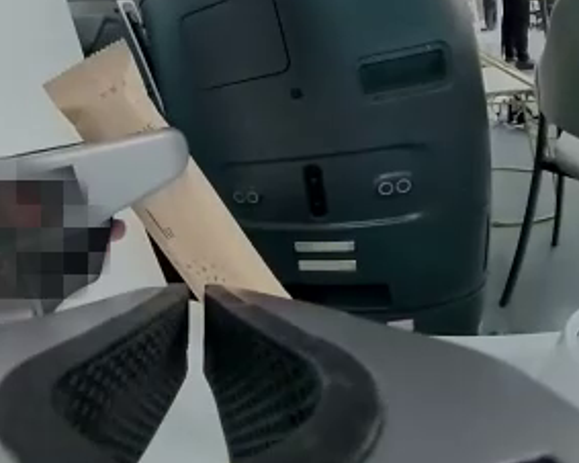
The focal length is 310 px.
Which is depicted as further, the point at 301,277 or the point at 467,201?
the point at 301,277

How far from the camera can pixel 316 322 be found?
3.63 inches

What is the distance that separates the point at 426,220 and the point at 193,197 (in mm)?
419

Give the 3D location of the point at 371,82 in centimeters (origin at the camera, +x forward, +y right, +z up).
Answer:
(38.0, 11.5, 18.4)

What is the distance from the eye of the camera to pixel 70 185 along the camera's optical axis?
9.5cm

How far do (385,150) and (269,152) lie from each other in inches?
6.63

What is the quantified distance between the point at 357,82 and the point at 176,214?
1.072ft

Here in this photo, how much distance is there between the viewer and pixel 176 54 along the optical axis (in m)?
0.40

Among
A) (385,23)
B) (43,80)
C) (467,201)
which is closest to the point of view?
(43,80)

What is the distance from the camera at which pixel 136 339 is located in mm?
81

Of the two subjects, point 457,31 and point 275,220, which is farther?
point 275,220

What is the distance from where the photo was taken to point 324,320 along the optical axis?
93 mm

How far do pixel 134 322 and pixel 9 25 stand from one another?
1.055 feet

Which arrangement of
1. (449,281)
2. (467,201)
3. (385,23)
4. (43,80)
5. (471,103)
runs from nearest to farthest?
(43,80)
(385,23)
(471,103)
(467,201)
(449,281)

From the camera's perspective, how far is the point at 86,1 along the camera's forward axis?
479 millimetres

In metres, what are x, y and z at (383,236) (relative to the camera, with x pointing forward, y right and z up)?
(0.511, 0.147, -0.011)

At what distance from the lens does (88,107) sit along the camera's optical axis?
0.12 metres

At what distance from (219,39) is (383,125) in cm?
26.1

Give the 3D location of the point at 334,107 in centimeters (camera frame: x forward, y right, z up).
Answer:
(40.5, 6.7, 16.2)

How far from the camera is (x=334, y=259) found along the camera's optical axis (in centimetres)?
55.0

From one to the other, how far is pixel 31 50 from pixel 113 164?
25.5cm

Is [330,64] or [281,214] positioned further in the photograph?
[281,214]

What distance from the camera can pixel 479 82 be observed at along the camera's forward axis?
40.2 centimetres
